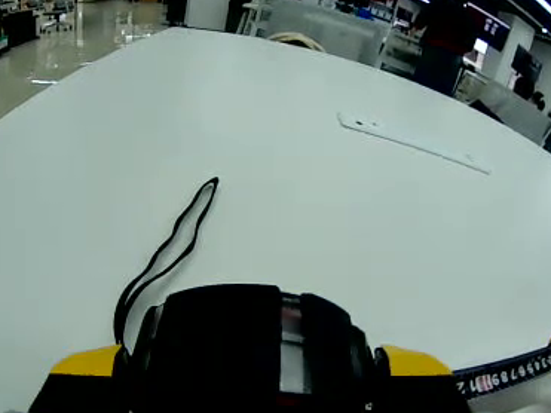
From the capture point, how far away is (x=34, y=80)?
210.3 centimetres

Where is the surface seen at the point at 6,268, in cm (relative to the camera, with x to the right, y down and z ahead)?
(-17.7, 4.2, 14.7)

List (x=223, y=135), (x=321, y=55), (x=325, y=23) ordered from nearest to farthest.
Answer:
(x=223, y=135)
(x=321, y=55)
(x=325, y=23)

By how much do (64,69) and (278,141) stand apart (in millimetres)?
3221

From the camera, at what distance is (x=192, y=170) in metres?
0.272

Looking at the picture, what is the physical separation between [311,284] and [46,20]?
586.0 centimetres

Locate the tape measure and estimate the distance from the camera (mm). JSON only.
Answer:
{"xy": [248, 367], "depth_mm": 71}

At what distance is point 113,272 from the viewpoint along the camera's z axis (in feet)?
0.570

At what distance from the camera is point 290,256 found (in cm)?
22.0

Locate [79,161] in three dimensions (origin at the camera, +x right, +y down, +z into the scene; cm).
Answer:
(-18.1, -4.2, 24.7)

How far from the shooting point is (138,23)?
4044 mm

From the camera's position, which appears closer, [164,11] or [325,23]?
[325,23]

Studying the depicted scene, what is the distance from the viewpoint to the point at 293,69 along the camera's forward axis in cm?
63.6

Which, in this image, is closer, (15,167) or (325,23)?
(15,167)

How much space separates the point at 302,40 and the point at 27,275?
102.3cm

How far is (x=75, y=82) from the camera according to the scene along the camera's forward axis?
1.259 feet

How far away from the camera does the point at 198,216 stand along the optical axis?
0.231 m

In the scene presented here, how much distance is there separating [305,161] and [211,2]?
5.047 meters
